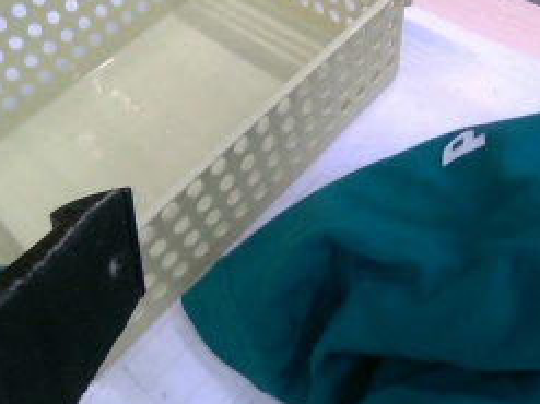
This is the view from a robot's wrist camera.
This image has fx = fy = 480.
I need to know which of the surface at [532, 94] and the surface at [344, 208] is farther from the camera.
The surface at [532, 94]
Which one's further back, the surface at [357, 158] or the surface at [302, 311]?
The surface at [357, 158]
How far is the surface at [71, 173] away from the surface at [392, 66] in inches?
Around 8.8in
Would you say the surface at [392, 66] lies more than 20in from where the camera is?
No
